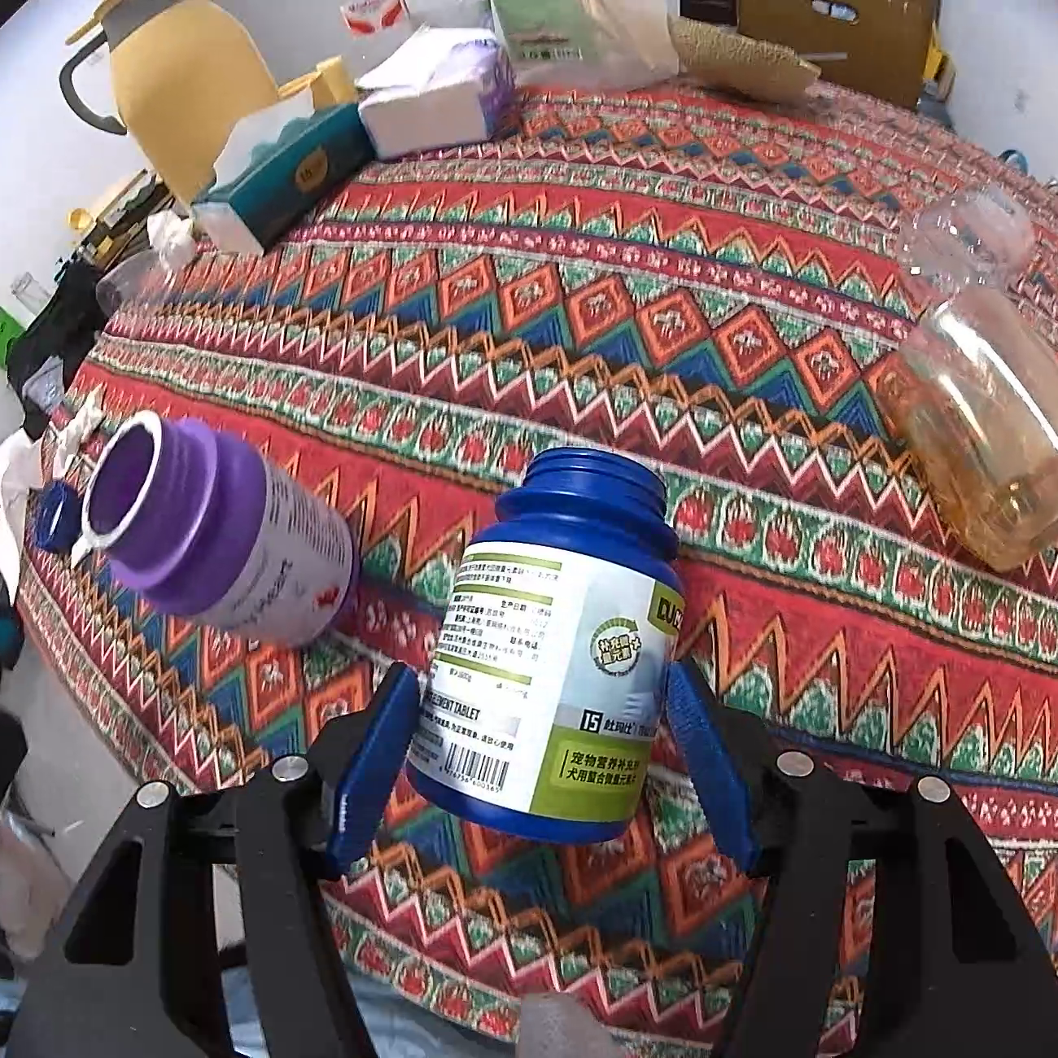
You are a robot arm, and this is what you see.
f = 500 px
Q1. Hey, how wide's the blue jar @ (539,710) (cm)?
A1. 5.4

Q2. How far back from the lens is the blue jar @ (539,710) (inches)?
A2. 4.0

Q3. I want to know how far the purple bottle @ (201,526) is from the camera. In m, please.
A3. 0.110

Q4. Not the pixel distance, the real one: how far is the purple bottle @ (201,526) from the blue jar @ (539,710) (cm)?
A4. 9.8

